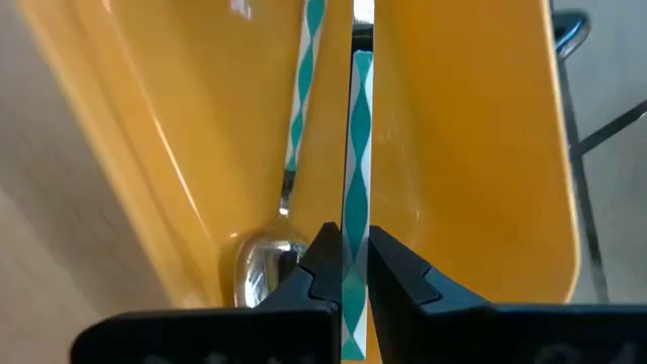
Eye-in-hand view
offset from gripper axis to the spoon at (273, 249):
3.7 cm left, 2.8 cm down
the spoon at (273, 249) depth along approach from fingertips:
3.8 cm
